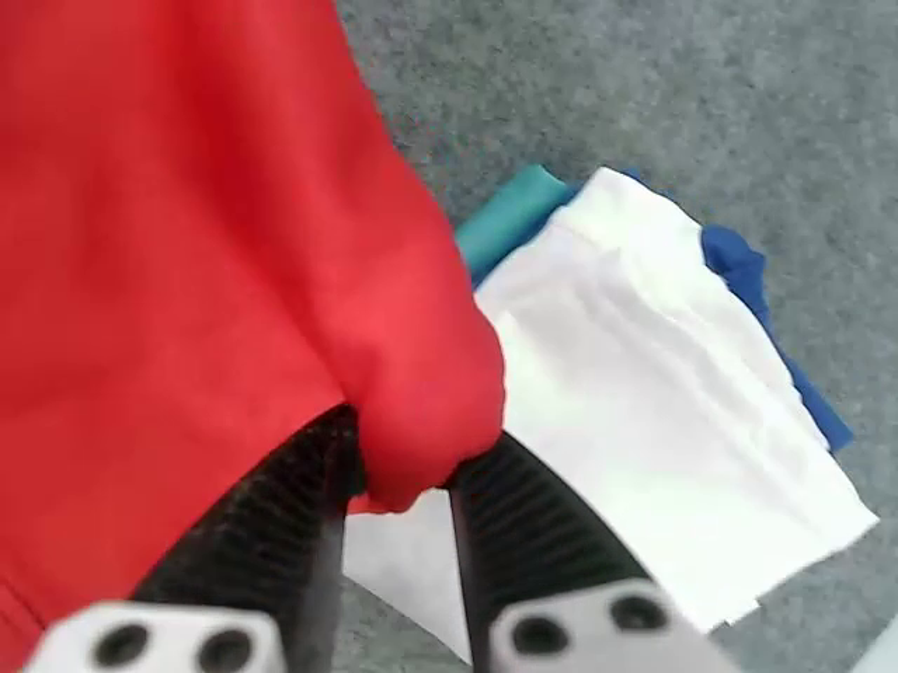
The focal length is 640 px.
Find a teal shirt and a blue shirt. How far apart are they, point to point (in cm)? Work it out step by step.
Teal shirt: at (510, 213), depth ≈ 23.0 cm
Blue shirt: at (737, 260), depth ≈ 23.6 cm
Offset in the image plane ≈ 8.6 cm
Depth offset = 23.6 - 23.0 = 0.6 cm
Distance = √(offset in the image plane² + depth offset²) = √(8.6² + 0.6²) = 8.6 cm
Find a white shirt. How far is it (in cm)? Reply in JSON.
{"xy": [661, 422], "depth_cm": 23.0}
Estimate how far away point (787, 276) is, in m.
0.290
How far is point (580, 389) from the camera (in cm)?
22.8
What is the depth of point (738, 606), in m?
0.233
